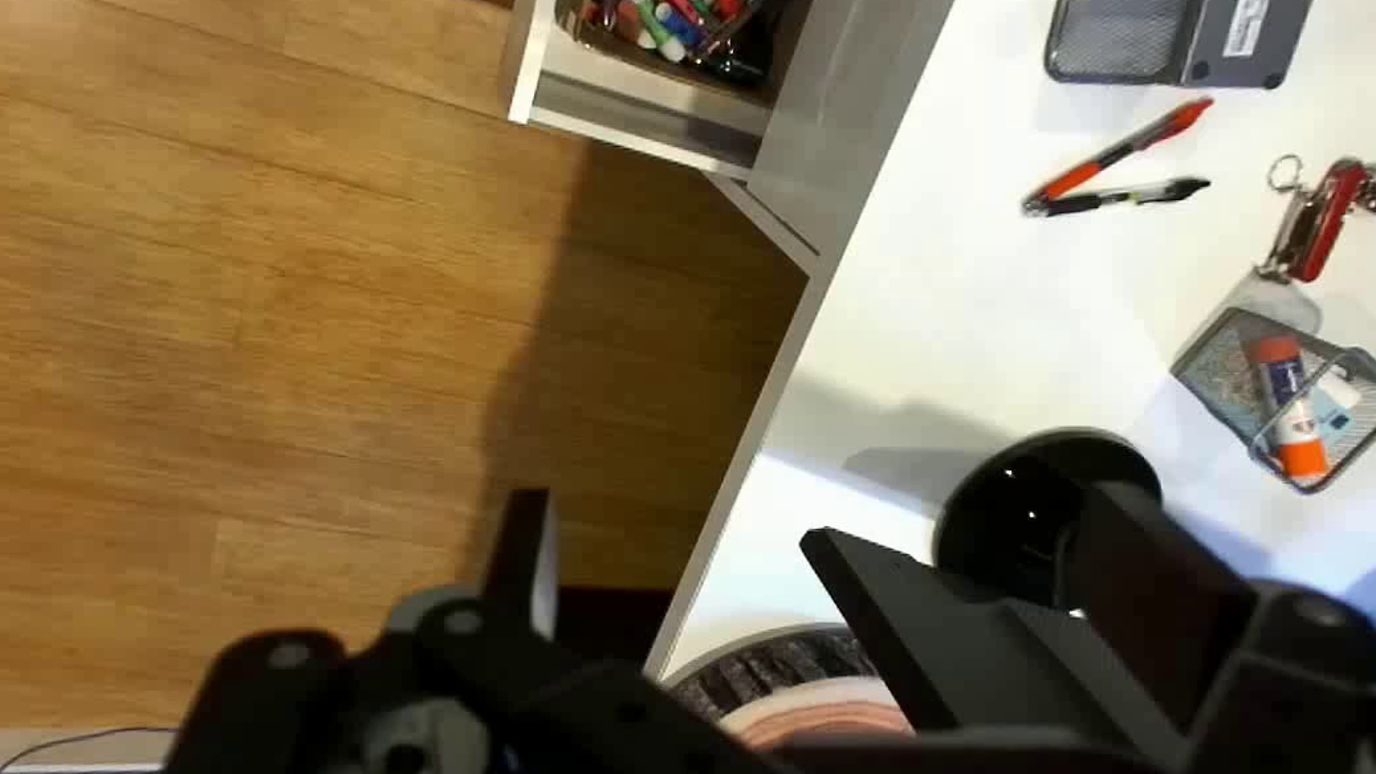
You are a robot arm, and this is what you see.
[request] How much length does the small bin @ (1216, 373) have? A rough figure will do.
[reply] That's around 139 mm.
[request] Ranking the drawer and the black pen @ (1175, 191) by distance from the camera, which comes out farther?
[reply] It would be the drawer.
